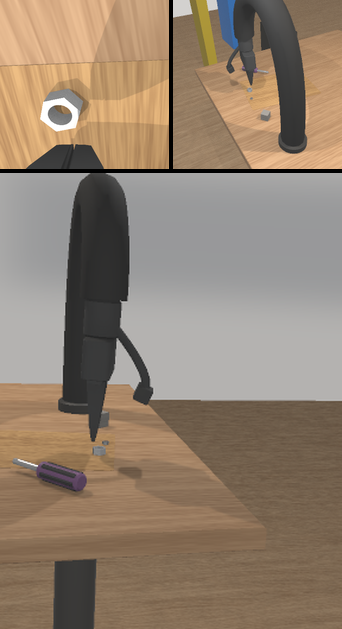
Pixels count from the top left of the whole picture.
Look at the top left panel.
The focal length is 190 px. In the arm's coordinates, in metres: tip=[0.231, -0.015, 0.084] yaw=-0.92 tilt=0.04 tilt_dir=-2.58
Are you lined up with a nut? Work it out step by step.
Nut: at (58, 117)
Where the gripper would land: (82, 117)
Error right in the picture ≈ -0.014 m
Error up in the picture ≈ 0.003 m
Picture right, in the arm's axes = (cos(yaw), sin(yaw)) = (cos(-0.92), sin(-0.92)) = (0.606, -0.796)
Picture up, in the arm's axes = (-sin(yaw), cos(yaw)) = (0.796, 0.606)
Move = error right × picture right + error up × picture up = -0.014 × (0.606, -0.796) + 0.003 × (0.796, 0.606) = (-0.006, 0.013) m
New position = tip + move = (0.231, -0.015) + (-0.006, 0.013) = (0.225, -0.002) m
Distance to move = √((-0.006)² + 0.013²) = 0.014 m
Lined up (within 0.02 m)? 0.014 < 0.02, so yes
